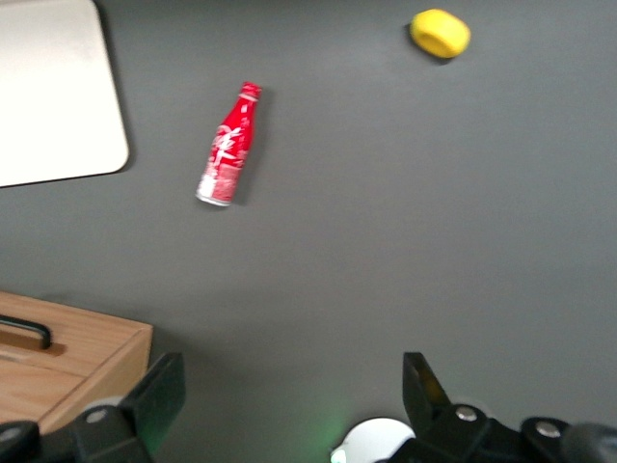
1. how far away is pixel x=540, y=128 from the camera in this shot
Around 594 millimetres.
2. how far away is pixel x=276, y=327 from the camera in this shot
Around 661 millimetres.
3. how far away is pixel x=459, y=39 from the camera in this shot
Around 530 millimetres.
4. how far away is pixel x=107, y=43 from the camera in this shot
Around 565 millimetres.
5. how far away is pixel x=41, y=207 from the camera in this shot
Around 616 millimetres.
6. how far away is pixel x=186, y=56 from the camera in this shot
Around 570 millimetres.
